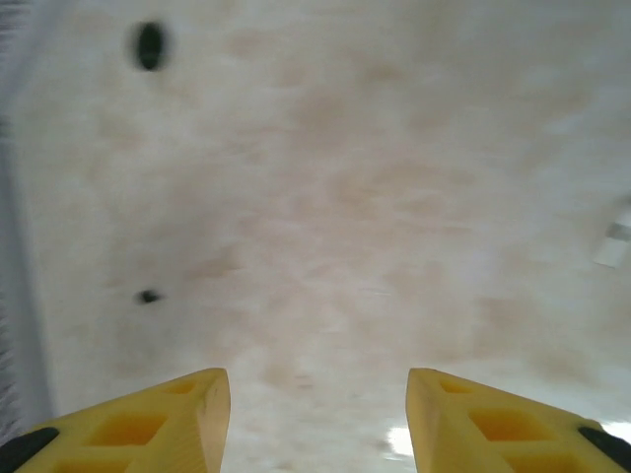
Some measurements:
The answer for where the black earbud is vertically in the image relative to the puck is down.
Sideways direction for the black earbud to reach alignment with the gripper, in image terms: right.
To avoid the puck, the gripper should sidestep right.
